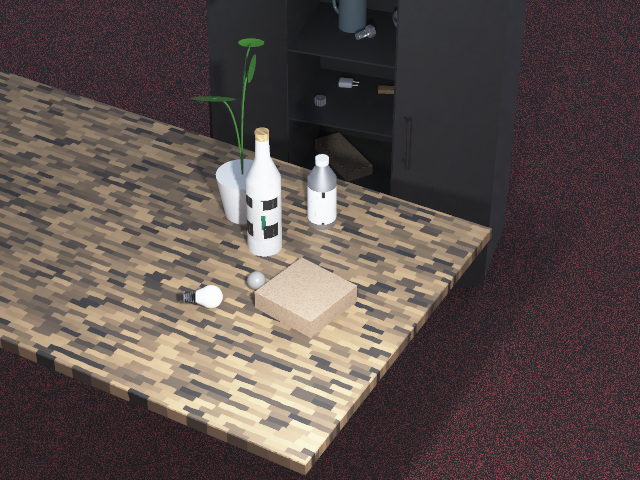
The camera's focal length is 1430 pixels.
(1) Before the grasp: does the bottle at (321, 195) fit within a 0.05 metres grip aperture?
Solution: No.
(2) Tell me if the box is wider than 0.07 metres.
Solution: Yes.
